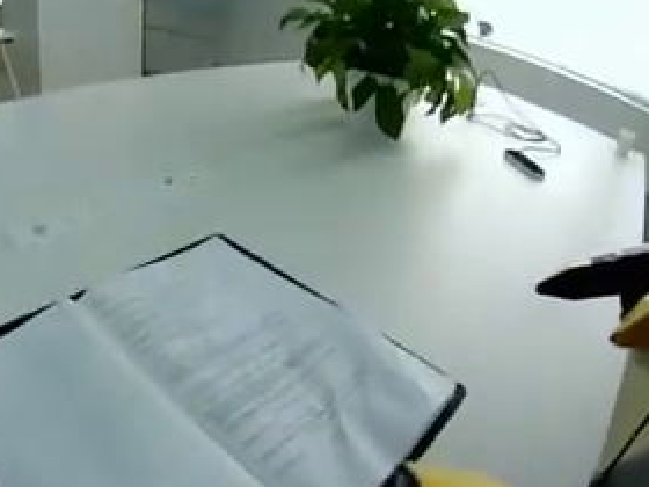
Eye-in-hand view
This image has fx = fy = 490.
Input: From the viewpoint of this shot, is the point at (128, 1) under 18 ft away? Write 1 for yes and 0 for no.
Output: 1
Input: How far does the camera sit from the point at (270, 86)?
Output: 4.0 ft.
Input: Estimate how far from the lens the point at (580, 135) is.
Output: 5.0 ft.
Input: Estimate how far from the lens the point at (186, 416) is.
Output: 1.1 ft.
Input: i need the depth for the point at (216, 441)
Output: 1.0 ft.
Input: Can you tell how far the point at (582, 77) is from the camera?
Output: 6.7 ft.
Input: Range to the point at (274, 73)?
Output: 4.5 ft.
